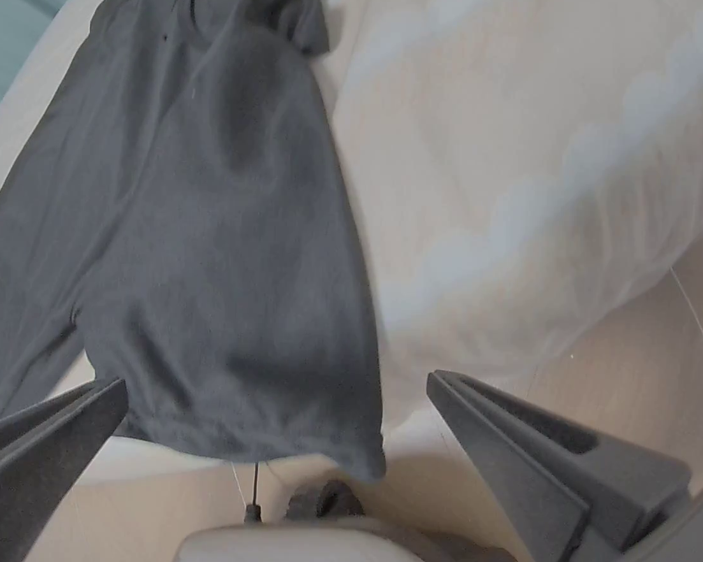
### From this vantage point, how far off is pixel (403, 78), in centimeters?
Maybe 10.8 cm.

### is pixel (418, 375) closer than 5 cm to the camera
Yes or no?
no

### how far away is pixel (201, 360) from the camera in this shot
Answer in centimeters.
12.5 cm.

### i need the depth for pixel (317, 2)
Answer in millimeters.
The camera is 119 mm from pixel (317, 2).

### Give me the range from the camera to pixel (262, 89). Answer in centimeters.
Close to 11.9 cm.

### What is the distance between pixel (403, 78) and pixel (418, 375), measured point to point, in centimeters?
That's roughly 10.5 cm.

